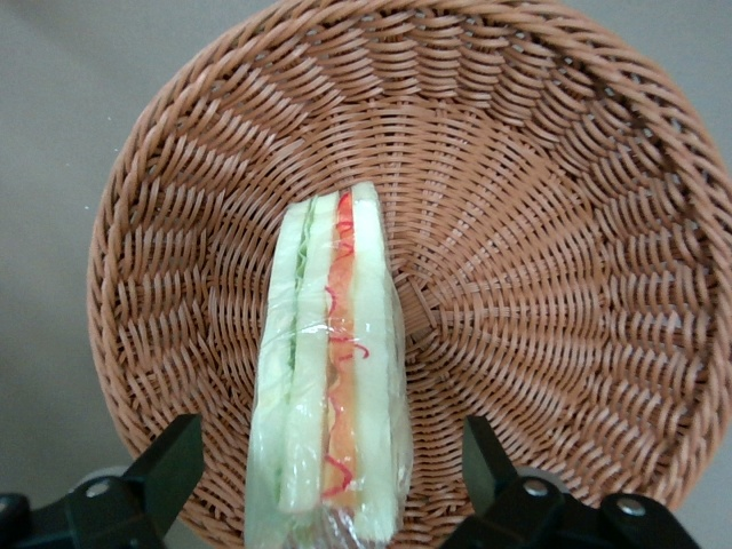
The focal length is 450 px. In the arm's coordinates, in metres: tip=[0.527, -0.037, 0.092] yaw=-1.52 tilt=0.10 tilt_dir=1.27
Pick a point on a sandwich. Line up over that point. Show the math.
Sandwich: at (331, 378)
Where the gripper would land: (336, 422)
Gap right in the picture ~ 0.000 m
Gap up in the picture ~ 0.019 m
Picture right, in the arm's axes = (cos(yaw), sin(yaw)) = (cos(-1.52), sin(-1.52)) = (0.051, -0.999)
Picture up, in the arm's axes = (-sin(yaw), cos(yaw)) = (0.999, 0.051)
Move = gap right * picture right + gap up * picture up = 0.000 * (0.051, -0.999) + 0.019 * (0.999, 0.051) = (0.019, 0.001) m
New position = tip + move = (0.527, -0.037) + (0.019, 0.001) = (0.546, -0.036) m
Length of the move = sqrt(0.019**2 + 0.001**2) = 0.019 m
Lined up already (within 0.02 m)? 0.019 < 0.02, so yes
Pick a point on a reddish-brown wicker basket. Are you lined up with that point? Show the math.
Reddish-brown wicker basket: at (549, 252)
Where the gripper would land: (336, 422)
Gap right in the picture ~ 0.098 m
Gap up in the picture ~ 0.057 m
Picture right, in the arm's axes = (cos(yaw), sin(yaw)) = (cos(-1.52), sin(-1.52)) = (0.051, -0.999)
Picture up, in the arm's axes = (-sin(yaw), cos(yaw)) = (0.999, 0.051)
Move = gap right * picture right + gap up * picture up = 0.098 * (0.051, -0.999) + 0.057 * (0.999, 0.051) = (0.062, -0.095) m
New position = tip + move = (0.527, -0.037) + (0.062, -0.095) = (0.589, -0.132) m
Length of the move = sqrt(0.062**2 + (-0.095)**2) = 0.113 m
Lined up (within 0.02 m)? 0.113 >= 0.02, so no
